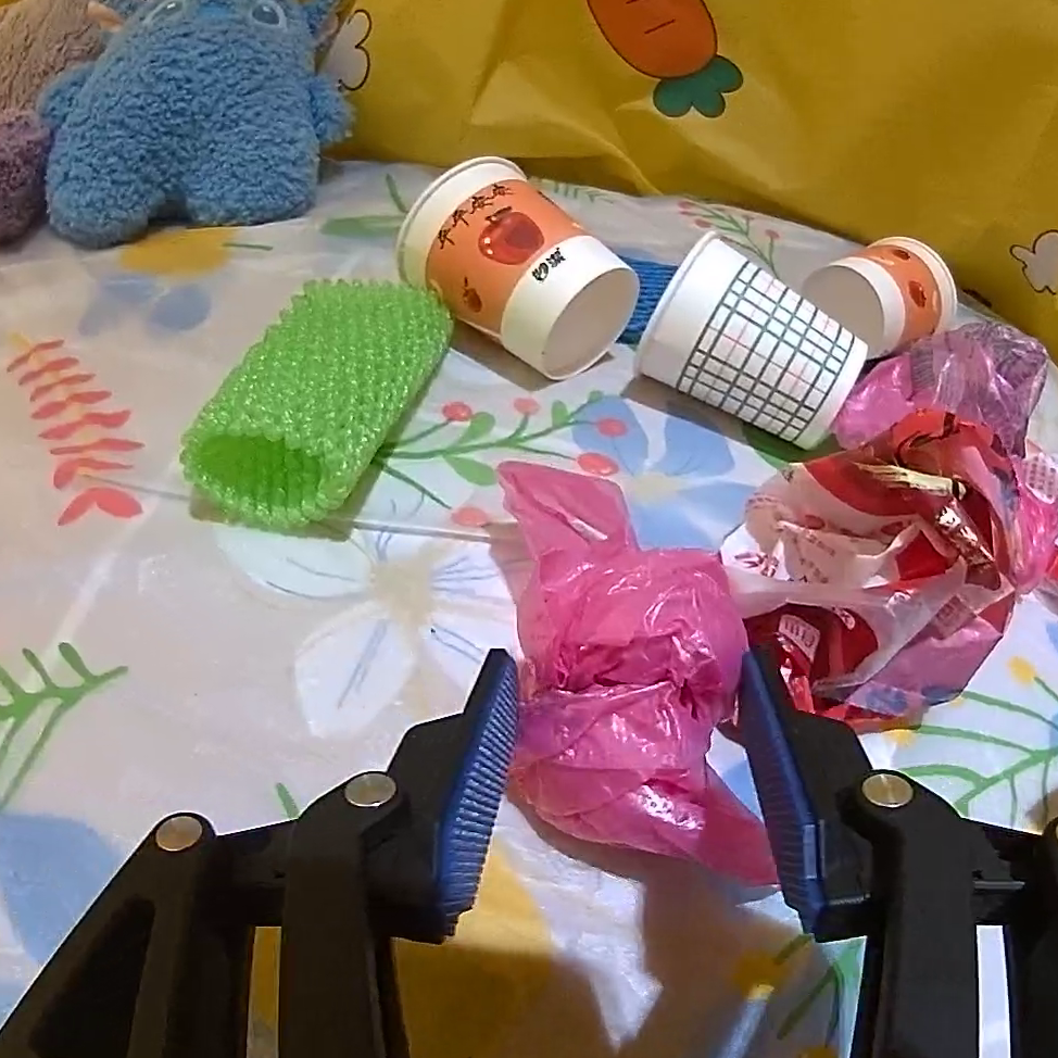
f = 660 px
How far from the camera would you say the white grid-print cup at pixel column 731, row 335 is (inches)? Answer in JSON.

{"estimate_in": 9.2}

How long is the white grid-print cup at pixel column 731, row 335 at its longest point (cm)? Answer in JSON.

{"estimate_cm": 7.7}

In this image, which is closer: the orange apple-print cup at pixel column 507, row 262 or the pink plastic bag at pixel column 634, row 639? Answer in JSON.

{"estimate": "pink plastic bag"}

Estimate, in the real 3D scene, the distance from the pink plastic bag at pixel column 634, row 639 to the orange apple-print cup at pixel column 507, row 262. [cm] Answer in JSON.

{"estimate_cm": 16.7}

